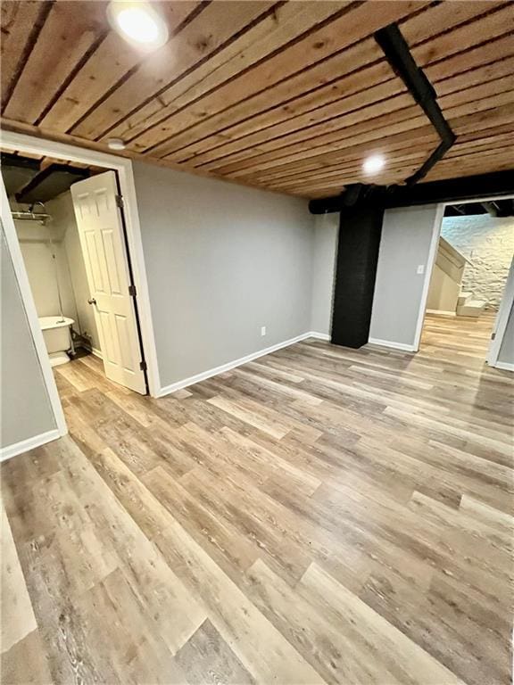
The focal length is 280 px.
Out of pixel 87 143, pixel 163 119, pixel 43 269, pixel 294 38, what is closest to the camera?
pixel 294 38

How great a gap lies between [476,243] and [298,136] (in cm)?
702

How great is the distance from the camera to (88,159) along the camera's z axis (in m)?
2.20

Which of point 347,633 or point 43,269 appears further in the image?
point 43,269

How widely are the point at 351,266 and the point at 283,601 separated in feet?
13.1

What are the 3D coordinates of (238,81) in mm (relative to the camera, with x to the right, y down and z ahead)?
(-88, -1250, 1328)

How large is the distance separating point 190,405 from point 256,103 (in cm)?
243

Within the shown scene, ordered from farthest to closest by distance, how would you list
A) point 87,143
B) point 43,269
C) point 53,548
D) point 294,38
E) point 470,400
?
1. point 43,269
2. point 470,400
3. point 87,143
4. point 53,548
5. point 294,38

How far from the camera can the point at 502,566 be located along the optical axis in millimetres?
1340

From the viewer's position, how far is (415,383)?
3.23 meters

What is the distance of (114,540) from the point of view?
148cm

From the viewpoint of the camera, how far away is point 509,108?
1.58m

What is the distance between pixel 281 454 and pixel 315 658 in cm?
113

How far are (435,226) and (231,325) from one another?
303cm

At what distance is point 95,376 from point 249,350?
1992mm

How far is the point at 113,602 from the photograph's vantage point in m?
1.21

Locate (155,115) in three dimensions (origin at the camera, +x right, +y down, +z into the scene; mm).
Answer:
(-610, -1367, 1669)

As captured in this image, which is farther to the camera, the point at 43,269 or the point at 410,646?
the point at 43,269

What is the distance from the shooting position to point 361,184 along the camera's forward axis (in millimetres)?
3398

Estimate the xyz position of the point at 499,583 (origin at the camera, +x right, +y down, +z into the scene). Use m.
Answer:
(1.11, 1.11, 1.27)

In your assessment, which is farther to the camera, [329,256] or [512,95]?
[329,256]

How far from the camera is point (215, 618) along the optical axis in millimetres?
1153

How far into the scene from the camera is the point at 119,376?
3.24 meters
